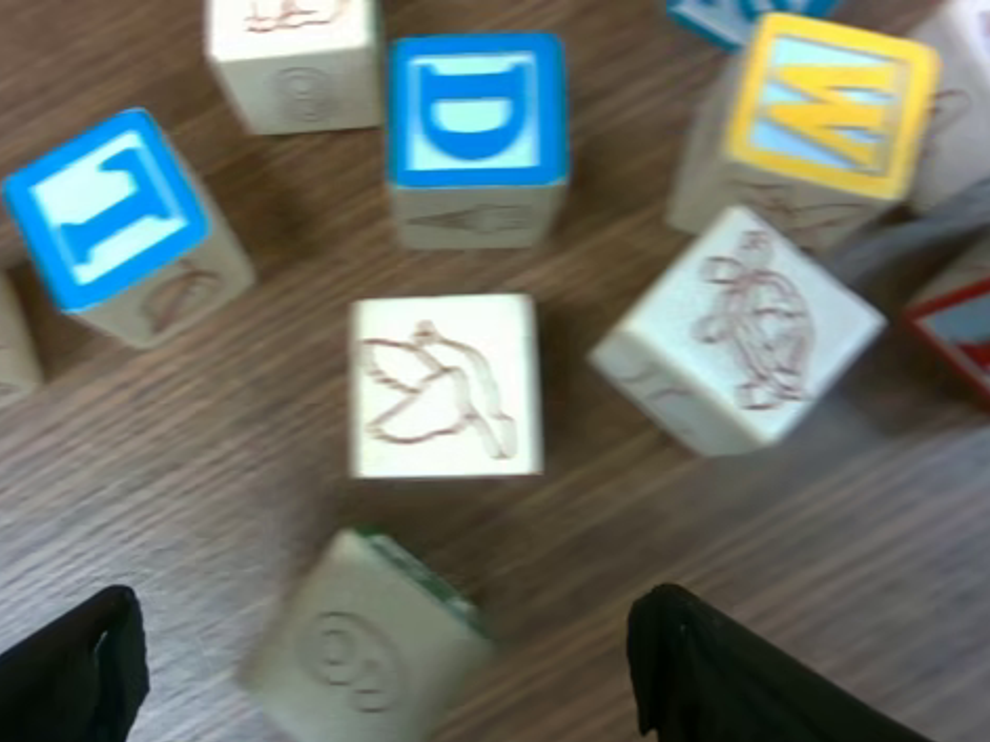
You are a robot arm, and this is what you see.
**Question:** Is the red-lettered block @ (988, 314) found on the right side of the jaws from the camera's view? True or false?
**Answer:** True.

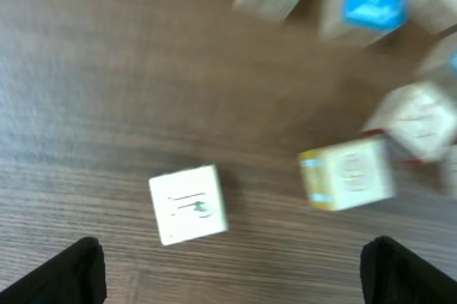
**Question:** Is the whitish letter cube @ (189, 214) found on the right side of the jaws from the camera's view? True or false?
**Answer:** False.

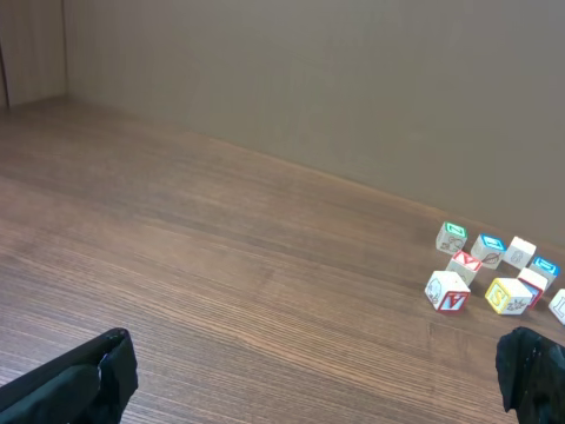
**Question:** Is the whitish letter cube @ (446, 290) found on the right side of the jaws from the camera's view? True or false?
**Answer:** True.

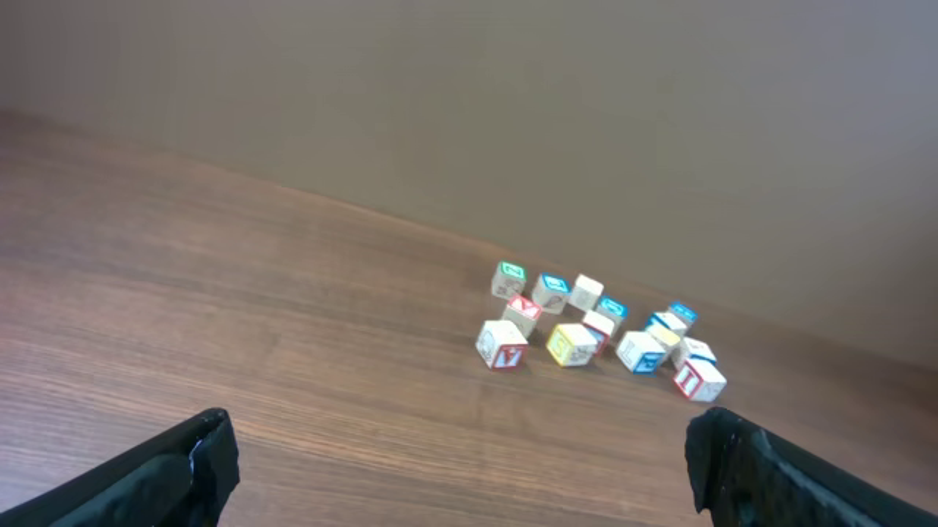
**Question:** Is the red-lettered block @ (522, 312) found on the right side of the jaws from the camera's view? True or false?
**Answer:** True.

